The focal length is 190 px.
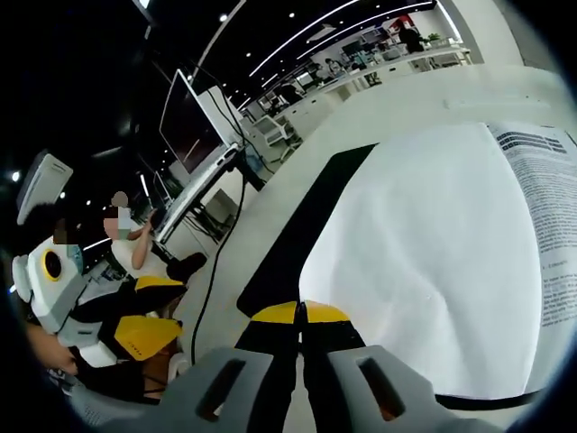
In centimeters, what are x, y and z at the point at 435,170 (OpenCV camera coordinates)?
(15.5, -5.6, 16.6)

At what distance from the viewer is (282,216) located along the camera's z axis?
31.2 centimetres

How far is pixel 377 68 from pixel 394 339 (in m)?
2.61

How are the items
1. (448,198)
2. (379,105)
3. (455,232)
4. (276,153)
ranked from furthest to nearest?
1. (276,153)
2. (379,105)
3. (448,198)
4. (455,232)

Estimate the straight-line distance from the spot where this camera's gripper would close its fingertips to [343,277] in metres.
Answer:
0.05

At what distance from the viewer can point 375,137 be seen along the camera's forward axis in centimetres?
31.5

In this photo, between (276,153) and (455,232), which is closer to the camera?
(455,232)

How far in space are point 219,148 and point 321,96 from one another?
2270 millimetres

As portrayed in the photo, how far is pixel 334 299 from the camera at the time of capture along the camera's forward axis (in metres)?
0.15

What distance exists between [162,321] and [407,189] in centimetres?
24.5

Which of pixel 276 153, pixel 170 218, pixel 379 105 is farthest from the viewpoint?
pixel 276 153

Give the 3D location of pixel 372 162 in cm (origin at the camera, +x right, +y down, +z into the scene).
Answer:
(10.9, -8.2, 24.8)

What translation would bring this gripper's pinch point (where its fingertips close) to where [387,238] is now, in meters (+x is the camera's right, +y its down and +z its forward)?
(0.078, -0.045, 0.033)

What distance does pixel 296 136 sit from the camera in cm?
296.0

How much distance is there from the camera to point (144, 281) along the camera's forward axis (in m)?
0.12

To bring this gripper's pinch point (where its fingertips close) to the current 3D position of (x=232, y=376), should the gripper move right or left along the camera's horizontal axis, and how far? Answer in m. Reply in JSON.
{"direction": "left", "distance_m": 0.025}

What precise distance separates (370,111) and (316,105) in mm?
2032

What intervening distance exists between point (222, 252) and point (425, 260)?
0.35 meters

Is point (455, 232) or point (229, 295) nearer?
point (455, 232)

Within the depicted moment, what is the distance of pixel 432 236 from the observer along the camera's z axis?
0.415 feet

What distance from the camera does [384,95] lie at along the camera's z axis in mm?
513

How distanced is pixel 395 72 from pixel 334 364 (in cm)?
238.3

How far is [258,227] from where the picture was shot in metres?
0.34

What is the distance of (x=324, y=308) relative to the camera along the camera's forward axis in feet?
0.33

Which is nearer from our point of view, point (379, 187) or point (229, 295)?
point (379, 187)

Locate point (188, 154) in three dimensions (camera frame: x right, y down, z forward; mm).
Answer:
(-328, -201, 491)

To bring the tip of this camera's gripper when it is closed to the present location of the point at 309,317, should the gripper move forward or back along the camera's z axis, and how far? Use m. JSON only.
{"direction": "back", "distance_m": 0.036}
